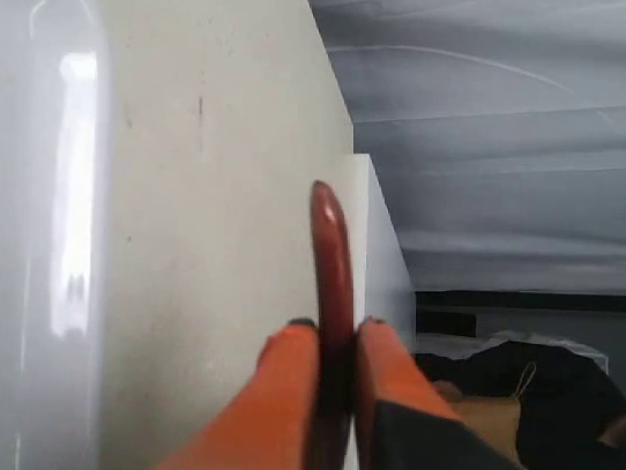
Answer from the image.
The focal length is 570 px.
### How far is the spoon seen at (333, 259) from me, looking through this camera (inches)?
roughly 4.3 inches

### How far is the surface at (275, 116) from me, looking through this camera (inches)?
roughly 13.6 inches

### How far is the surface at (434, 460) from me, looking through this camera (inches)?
roughly 2.8 inches

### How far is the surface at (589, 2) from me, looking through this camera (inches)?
roughly 22.6 inches

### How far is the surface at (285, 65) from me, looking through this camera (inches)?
roughly 14.6 inches

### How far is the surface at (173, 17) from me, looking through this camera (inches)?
roughly 8.4 inches

